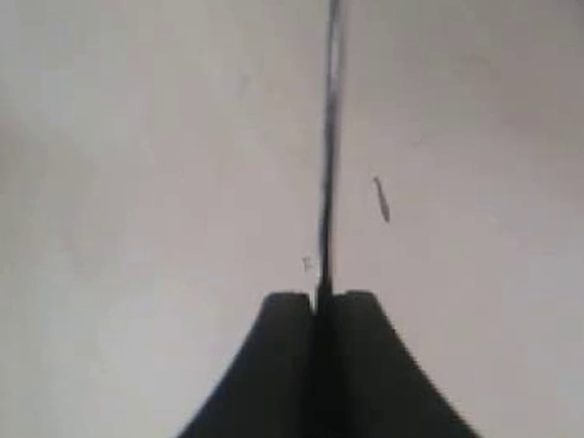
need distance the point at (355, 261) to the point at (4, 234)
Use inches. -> 8.7 in
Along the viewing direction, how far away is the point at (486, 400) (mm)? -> 190 mm
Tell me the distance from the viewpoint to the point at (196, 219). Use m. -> 0.282 m
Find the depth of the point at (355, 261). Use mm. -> 226 mm
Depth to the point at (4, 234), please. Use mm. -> 389 mm
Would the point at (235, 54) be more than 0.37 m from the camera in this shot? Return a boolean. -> false
